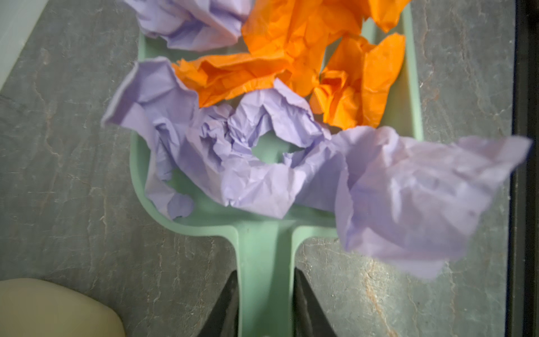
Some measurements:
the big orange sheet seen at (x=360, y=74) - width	3.2 centimetres.
